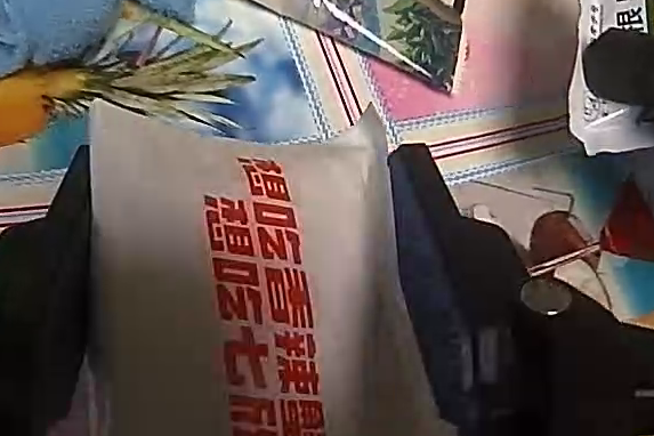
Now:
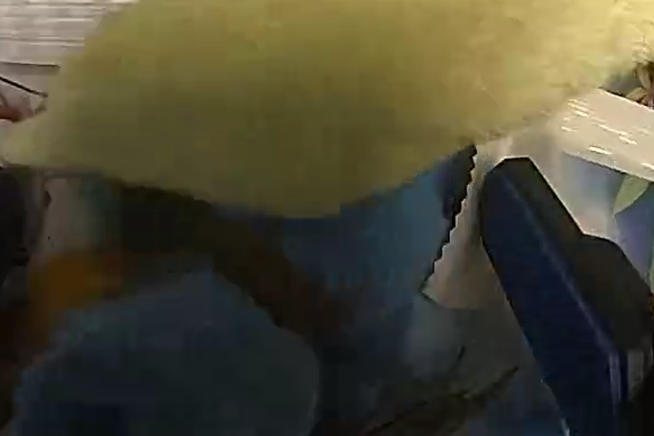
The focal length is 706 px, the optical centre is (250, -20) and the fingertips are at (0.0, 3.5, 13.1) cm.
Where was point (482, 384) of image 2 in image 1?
[242, 42]
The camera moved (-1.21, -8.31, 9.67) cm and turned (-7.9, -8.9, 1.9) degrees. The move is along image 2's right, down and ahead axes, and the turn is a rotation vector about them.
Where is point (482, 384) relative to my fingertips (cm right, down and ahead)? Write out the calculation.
Same point in image 1: (242, 42)
Lens distortion: too large to triangulate
Estimated depth ≈ 10.6 cm
Right of the camera ≈ 4.1 cm
Down from the camera ≈ 7.2 cm
From the fingertips = (right, down, depth) - fingertips = (4.1, 7.2, 10.6) - (0.0, 3.5, 13.1) = (4.1, 3.7, -2.5) cm
Between the fingers? no
